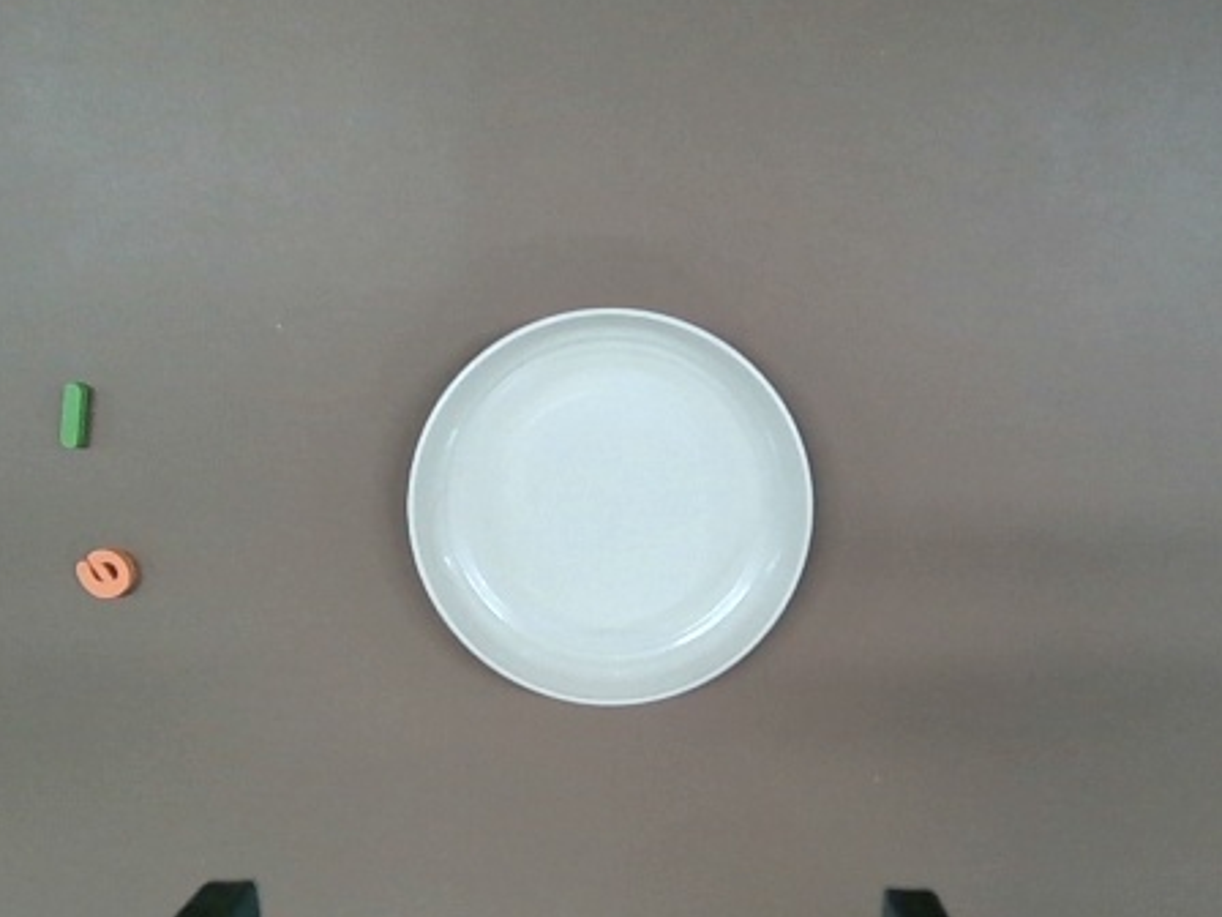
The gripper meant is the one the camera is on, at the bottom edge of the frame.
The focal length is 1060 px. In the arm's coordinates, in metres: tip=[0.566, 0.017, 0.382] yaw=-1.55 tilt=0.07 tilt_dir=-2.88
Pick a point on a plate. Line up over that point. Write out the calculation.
Plate: at (609, 484)
Where the gripper would land: (609, 510)
Gap right in the picture ~ 0.001 m
Gap up in the picture ~ 0.013 m
Picture right, in the arm's axes = (cos(yaw), sin(yaw)) = (cos(-1.55), sin(-1.55)) = (0.021, -1.000)
Picture up, in the arm's axes = (-sin(yaw), cos(yaw)) = (1.000, 0.021)
Move = gap right * picture right + gap up * picture up = 0.001 * (0.021, -1.000) + 0.013 * (1.000, 0.021) = (0.013, -0.001) m
Goal = tip + move = (0.566, 0.017) + (0.013, -0.001) = (0.579, 0.016) m
Length of the move = sqrt(0.013**2 + (-0.001)**2) = 0.013 m
Lined up already (within 0.02 m)? 0.013 < 0.02, so yes
